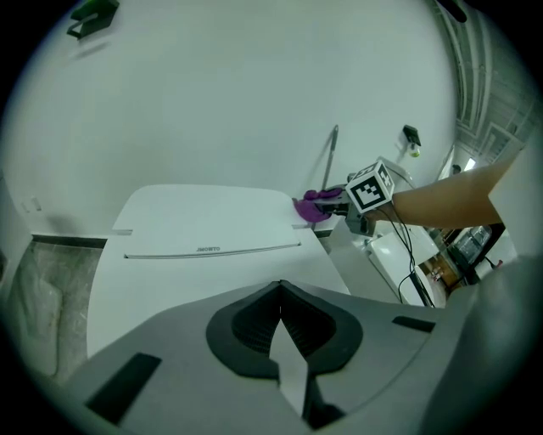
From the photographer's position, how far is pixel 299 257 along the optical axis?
23.2cm

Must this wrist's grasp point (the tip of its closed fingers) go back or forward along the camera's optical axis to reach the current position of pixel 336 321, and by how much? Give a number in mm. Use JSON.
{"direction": "back", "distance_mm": 62}

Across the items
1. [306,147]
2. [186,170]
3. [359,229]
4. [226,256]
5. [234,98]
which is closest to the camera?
[226,256]

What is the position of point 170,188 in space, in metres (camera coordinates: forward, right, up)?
(0.254, -0.248, 0.067)

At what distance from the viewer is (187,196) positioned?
25.3cm

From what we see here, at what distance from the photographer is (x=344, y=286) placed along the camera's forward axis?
0.670 ft

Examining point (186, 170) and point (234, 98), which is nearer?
point (234, 98)

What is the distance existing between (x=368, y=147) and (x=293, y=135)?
52.4 centimetres

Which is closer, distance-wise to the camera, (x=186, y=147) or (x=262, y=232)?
(x=262, y=232)

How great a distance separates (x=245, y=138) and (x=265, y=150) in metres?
0.091

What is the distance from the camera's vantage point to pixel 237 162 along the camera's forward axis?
47.5 cm

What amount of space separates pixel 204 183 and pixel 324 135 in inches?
22.25

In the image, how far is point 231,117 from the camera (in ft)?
1.173

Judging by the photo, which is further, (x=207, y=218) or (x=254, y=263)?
(x=207, y=218)

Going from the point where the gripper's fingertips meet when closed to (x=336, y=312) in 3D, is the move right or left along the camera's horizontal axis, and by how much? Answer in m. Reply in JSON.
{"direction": "right", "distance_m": 0.025}

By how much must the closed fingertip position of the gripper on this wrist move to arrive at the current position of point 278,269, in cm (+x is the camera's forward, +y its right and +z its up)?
(9.0, -0.2, -3.5)

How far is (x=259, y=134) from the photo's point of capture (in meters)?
0.430

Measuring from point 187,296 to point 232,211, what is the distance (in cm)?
18.1

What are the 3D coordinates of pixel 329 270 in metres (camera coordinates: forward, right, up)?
(0.225, 0.106, -0.105)

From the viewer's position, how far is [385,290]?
33.6 centimetres

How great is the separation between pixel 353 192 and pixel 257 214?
19.9cm

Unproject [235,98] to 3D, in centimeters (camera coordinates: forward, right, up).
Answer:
(32.0, -12.8, 38.1)

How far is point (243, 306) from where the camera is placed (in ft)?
0.213

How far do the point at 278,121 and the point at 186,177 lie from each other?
16.32 inches

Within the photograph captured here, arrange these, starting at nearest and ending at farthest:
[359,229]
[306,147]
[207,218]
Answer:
[207,218]
[359,229]
[306,147]

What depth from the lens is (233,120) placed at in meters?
0.367

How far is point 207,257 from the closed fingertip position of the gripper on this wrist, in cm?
13.1
